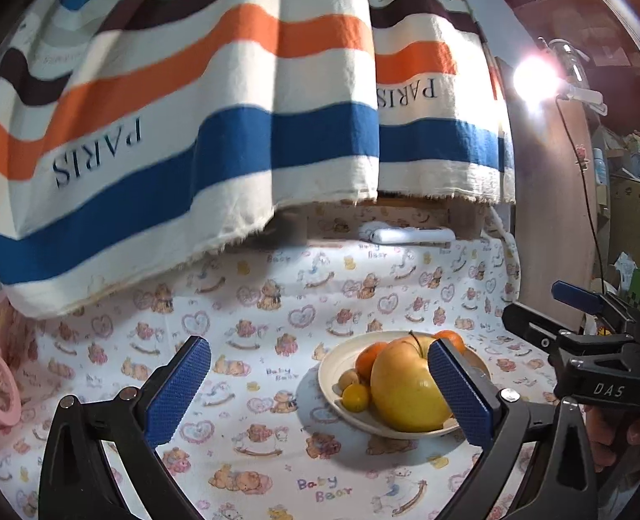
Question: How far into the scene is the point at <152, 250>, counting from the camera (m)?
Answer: Around 0.214 meters.

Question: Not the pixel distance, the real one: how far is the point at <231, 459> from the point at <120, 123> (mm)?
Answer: Best guess: 348 millimeters.

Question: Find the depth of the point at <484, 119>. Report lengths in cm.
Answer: Estimated at 29.6 centimeters.

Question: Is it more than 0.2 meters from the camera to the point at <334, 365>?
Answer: Yep.

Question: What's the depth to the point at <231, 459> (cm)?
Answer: 15.8 centimeters.

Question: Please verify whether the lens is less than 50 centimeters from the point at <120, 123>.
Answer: Yep.

